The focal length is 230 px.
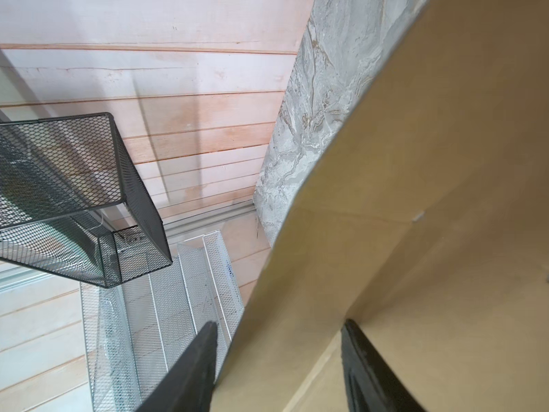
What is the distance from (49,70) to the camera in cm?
26.4

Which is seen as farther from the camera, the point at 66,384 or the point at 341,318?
the point at 66,384

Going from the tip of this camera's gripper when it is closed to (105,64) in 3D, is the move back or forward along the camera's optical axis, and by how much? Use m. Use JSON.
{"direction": "forward", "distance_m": 0.184}

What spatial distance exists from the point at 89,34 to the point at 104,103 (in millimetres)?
90

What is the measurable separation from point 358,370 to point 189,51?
14.05 inches

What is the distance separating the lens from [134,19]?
25.1cm

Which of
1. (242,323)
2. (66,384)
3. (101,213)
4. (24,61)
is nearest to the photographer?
(242,323)

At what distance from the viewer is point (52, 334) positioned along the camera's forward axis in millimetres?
563

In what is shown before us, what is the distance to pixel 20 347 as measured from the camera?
540 mm

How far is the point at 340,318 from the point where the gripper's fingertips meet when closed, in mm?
25

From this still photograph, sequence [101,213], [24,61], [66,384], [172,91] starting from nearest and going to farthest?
[24,61]
[172,91]
[101,213]
[66,384]

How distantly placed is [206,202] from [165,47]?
42.8cm

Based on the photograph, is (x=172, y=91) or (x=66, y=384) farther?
(x=66, y=384)

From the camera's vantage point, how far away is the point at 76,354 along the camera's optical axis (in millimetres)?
560

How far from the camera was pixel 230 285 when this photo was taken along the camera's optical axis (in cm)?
58.6

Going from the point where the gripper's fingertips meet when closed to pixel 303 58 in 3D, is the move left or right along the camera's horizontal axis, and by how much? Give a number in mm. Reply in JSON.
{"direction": "right", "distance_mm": 38}

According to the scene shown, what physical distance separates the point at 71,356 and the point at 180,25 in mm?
700

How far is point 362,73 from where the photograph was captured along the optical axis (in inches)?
9.60

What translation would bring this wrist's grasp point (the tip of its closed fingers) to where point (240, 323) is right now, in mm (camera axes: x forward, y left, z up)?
(-16, 15, 12)

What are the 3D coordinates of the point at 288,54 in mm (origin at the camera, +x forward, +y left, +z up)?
(351, -21, 217)

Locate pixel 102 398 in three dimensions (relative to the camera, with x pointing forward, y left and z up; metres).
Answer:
(0.442, 0.320, -0.335)

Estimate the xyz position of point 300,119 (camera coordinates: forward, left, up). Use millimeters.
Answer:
(378, -43, 134)

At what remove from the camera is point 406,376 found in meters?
0.124

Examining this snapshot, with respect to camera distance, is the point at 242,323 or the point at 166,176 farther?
the point at 166,176

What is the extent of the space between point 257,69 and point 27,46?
259 mm

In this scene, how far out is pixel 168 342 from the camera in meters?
0.581
